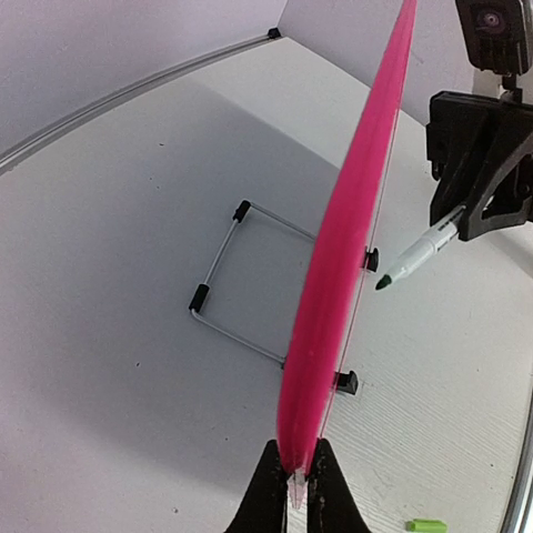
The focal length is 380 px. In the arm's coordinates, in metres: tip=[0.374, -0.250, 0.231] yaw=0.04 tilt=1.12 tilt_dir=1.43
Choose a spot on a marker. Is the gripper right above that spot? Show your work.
Marker: at (445, 230)
Spot straight below the gripper: (204, 479)
Gap right in the image ≈ 0.064 m
Gap up in the image ≈ 0.091 m
Image right, in the arm's axes = (cos(yaw), sin(yaw)) = (cos(0.04), sin(0.04)) = (0.999, 0.040)
Image up, in the arm's axes = (-sin(yaw), cos(yaw)) = (-0.040, 0.999)
Move = gap right · image right + gap up · image up = 0.064 · (0.999, 0.040) + 0.091 · (-0.040, 0.999) = (0.060, 0.093) m
New position = tip + move = (0.374, -0.250) + (0.060, 0.093) = (0.434, -0.157) m
Length of the move = √(0.060² + 0.093²) = 0.111 m
Lined up (within 0.02 m)? 0.111 ≥ 0.02, so no
